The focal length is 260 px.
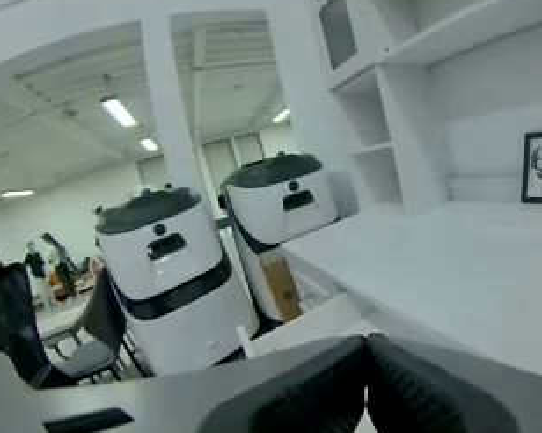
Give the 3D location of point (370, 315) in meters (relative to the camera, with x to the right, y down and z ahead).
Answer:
(0.229, 0.248, 0.598)

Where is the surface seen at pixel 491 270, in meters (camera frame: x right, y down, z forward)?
(0.385, 0.106, 0.362)

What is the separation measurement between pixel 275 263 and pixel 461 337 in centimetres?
86.8

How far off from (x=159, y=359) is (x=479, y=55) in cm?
181.9

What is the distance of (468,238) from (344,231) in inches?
17.54

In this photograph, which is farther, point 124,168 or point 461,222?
point 124,168

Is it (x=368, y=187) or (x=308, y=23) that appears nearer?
(x=368, y=187)

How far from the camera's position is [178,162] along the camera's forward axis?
6.662 feet

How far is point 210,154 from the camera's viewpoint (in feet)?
14.499

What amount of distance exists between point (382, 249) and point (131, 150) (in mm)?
5580

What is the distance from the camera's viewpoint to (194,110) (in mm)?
4258

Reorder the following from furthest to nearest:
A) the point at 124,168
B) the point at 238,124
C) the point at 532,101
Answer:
the point at 124,168 → the point at 238,124 → the point at 532,101

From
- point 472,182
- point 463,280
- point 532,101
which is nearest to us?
point 463,280

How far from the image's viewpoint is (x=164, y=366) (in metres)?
1.272

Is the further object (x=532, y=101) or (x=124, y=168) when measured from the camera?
(x=124, y=168)

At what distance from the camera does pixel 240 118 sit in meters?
4.346

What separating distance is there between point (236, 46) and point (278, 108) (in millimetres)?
1286

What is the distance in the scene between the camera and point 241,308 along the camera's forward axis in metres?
1.449

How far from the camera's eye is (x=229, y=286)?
1419 mm

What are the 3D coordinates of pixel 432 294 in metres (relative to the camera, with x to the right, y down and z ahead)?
(0.260, 0.138, 0.381)

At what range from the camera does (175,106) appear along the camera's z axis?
197.9 cm

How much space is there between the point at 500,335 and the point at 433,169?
70.9cm

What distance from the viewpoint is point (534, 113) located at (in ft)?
1.521
